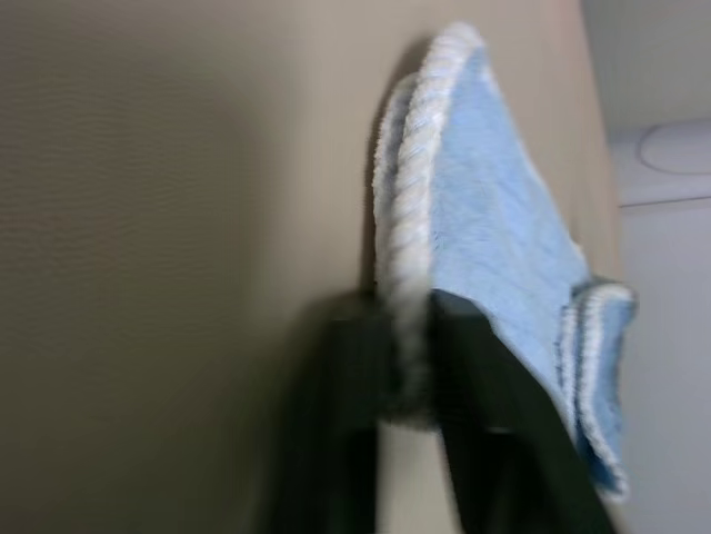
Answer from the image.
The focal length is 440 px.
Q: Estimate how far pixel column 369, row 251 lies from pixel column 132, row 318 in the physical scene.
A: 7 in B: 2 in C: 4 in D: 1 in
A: B: 2 in
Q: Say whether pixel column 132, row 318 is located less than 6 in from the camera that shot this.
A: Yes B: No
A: A: Yes
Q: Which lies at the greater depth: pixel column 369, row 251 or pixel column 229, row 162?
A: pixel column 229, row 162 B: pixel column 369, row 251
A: B: pixel column 369, row 251
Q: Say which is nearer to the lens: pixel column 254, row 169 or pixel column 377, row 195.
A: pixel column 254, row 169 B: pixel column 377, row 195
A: A: pixel column 254, row 169
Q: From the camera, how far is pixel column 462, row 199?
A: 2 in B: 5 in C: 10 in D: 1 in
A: B: 5 in
